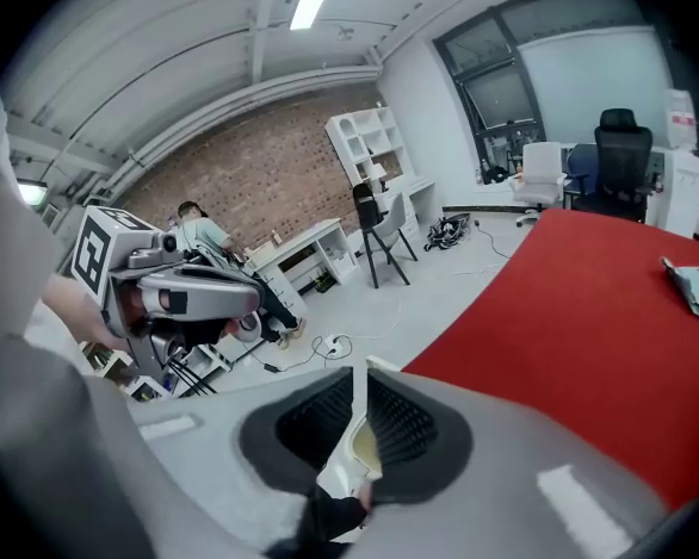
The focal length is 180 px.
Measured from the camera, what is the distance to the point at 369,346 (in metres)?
1.259

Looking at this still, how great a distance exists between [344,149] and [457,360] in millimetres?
2576

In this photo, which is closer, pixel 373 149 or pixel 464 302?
pixel 464 302

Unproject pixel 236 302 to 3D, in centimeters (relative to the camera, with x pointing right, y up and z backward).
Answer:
(-9.3, -1.9, -13.6)

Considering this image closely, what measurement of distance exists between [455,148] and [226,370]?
402.6 centimetres

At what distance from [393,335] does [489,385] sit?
114.6 centimetres

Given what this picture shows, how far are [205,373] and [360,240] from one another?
270.5 centimetres

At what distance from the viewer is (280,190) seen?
209.9 cm

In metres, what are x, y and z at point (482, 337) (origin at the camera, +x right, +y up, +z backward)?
(0.171, -0.076, -0.194)

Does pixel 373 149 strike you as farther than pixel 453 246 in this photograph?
Yes

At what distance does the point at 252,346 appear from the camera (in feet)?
6.031

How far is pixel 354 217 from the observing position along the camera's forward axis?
8.556 feet

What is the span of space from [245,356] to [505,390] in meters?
2.325

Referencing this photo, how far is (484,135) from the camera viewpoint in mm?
1695

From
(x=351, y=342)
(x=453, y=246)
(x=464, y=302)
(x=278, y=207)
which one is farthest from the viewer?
(x=278, y=207)

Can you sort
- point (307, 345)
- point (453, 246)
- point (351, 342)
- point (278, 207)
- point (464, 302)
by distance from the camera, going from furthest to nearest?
point (278, 207) > point (453, 246) > point (307, 345) > point (351, 342) > point (464, 302)

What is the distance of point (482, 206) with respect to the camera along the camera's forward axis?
2.128 m

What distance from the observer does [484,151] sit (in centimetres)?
188.7

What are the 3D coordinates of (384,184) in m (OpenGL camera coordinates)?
(0.443, 1.230, -2.134)

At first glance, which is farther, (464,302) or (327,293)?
(327,293)

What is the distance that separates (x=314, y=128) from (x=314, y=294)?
2.271 metres

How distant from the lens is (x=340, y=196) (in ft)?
7.983

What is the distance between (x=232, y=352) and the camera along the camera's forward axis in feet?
5.705
